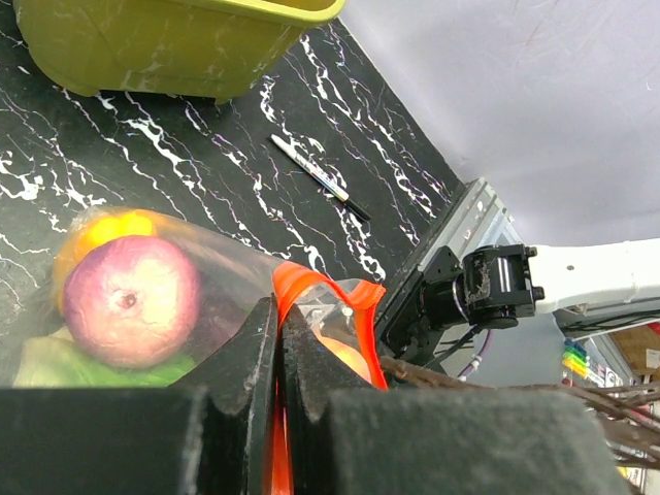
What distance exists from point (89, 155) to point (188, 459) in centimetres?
42.2

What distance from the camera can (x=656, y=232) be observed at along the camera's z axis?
69.3 cm

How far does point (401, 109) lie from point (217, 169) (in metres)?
0.361

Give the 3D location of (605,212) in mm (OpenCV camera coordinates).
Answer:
(414, -52, 713)

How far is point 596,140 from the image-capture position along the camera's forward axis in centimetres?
65.9

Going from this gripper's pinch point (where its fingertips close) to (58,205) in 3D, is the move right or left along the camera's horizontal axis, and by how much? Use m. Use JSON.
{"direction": "left", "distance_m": 0.214}

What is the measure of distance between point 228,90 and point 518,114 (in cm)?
44.6

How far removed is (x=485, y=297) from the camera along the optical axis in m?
0.493

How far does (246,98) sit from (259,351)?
48.1 cm

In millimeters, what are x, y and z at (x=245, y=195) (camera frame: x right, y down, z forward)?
(-92, -57, 480)

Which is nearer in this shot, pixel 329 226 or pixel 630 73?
pixel 329 226

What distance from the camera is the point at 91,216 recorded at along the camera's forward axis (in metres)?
0.370

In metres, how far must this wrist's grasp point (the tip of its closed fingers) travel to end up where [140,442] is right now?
0.118

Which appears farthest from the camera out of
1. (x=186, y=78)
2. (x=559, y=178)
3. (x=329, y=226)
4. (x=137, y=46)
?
(x=559, y=178)

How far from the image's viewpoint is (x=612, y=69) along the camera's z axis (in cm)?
60.2

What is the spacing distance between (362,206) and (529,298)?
0.224 meters

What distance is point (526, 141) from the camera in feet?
2.321

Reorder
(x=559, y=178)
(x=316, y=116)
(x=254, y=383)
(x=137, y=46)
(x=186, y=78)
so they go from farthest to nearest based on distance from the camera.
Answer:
(x=559, y=178) → (x=316, y=116) → (x=186, y=78) → (x=137, y=46) → (x=254, y=383)

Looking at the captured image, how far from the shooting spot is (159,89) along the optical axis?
1.368 feet

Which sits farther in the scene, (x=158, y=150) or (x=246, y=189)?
(x=246, y=189)

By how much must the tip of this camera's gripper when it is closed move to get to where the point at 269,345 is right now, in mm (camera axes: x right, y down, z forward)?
(3, 2, -46)

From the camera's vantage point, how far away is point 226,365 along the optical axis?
0.086 metres

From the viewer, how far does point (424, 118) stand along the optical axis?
73.4 centimetres

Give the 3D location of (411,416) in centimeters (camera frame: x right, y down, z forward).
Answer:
(0.6, 1.2, 3.3)

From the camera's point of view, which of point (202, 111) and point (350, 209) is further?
point (350, 209)

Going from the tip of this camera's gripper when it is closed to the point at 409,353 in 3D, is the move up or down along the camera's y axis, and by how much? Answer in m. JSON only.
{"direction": "down", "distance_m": 0.108}

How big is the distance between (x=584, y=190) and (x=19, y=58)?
74.4 cm
